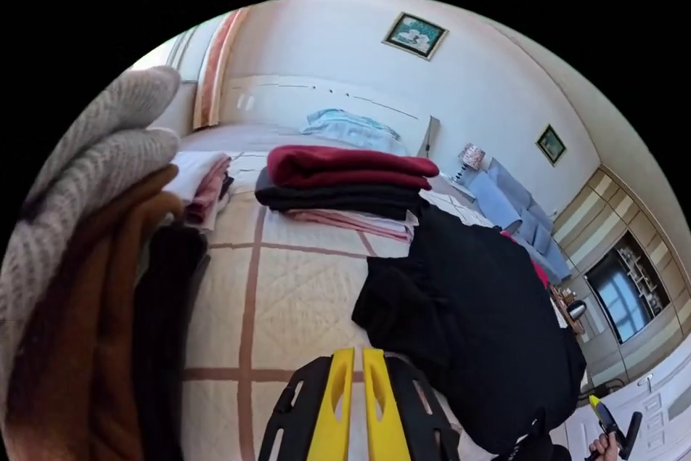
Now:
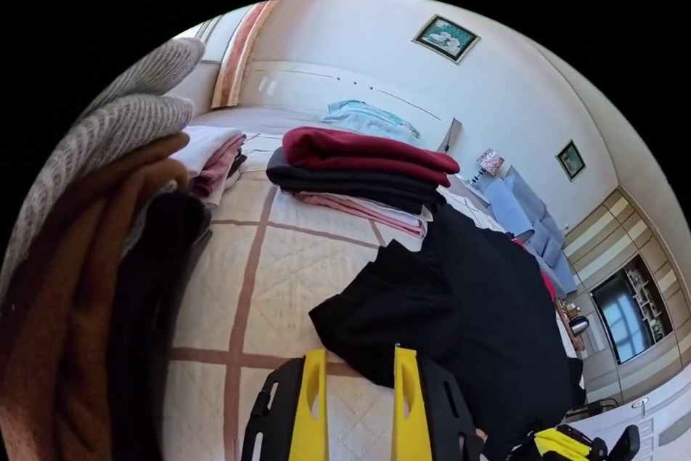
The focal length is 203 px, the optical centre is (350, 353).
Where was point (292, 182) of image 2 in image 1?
[281, 202]
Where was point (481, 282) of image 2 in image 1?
[471, 279]
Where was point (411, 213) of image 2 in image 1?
[397, 219]
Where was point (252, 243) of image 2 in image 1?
[249, 265]
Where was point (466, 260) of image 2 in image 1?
[455, 260]
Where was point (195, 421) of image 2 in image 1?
[212, 434]
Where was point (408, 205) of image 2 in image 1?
[393, 212]
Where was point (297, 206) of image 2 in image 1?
[288, 224]
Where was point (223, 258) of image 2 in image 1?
[224, 282]
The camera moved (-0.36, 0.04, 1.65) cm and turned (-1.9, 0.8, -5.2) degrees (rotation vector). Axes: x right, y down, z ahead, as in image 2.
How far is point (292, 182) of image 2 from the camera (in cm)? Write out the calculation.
Match in image 1: (281, 202)
Lens distortion: too large to triangulate
Estimated depth ≈ 23.8 cm
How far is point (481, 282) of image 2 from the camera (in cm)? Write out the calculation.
Match in image 1: (471, 279)
Lens distortion: too large to triangulate
Estimated depth ≈ 37.1 cm
